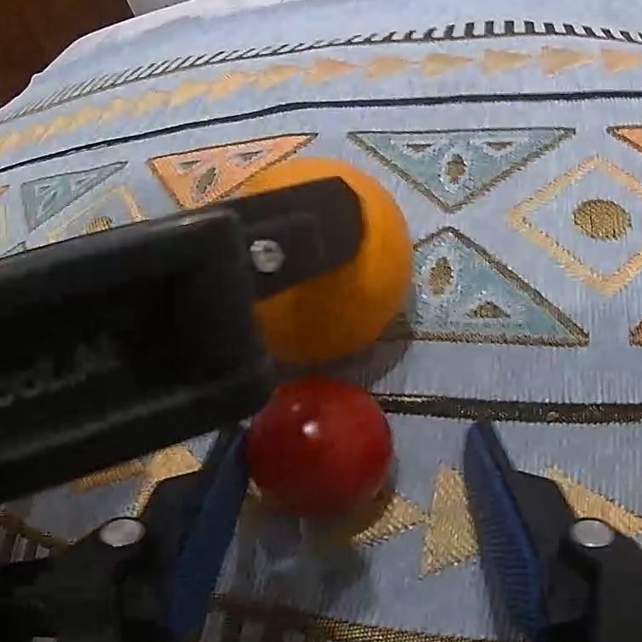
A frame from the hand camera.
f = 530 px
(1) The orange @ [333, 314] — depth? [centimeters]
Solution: About 12.3 cm.
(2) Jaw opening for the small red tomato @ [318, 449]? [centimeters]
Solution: My estimate is 3.2 cm.
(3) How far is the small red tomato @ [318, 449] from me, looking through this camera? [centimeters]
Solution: I'd say 10.6 cm.
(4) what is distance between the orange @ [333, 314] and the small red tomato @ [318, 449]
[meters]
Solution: Approximately 0.033 m.
